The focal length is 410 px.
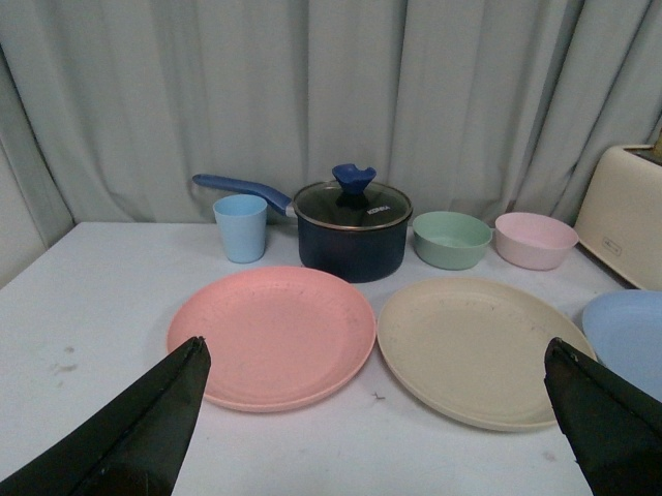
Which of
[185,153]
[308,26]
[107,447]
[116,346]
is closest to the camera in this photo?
[107,447]

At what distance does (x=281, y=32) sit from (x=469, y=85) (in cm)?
26.4

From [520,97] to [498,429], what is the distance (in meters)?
0.463

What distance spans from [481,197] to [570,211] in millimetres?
157

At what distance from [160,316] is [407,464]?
0.337m

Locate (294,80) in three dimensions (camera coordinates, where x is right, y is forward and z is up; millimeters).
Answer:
(-50, 569, 241)

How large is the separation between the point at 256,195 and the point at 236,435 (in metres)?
0.358

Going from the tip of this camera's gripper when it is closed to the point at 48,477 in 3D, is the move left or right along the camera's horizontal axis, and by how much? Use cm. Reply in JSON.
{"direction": "left", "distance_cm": 5.0}

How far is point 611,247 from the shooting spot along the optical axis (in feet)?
1.991

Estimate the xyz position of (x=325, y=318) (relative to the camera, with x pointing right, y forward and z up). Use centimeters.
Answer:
(-0.7, 50.7, -7.9)

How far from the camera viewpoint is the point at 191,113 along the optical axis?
23.50 inches

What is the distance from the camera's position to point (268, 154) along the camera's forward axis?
630 mm

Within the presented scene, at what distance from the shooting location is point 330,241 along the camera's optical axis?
21.38 inches

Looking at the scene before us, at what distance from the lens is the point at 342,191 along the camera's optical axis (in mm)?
596

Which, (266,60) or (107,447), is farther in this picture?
(266,60)

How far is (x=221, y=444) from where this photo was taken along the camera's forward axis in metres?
0.359

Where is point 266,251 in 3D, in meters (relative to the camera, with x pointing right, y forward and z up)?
(-0.100, 0.646, 0.004)

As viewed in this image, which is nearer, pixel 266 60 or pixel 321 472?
pixel 321 472

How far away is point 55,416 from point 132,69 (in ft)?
1.418

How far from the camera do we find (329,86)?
0.567 metres

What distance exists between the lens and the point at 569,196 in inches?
26.99

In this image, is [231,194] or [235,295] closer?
[235,295]

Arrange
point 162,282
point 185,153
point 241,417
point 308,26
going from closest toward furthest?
point 241,417
point 308,26
point 162,282
point 185,153

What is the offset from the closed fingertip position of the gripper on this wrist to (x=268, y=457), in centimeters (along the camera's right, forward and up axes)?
(-6.2, 24.9, -15.2)

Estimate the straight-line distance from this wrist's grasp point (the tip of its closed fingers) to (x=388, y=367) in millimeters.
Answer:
356

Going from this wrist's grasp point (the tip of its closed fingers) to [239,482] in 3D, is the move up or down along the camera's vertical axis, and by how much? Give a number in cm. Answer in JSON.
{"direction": "down", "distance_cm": 16.3}

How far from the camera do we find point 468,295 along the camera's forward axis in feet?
1.748
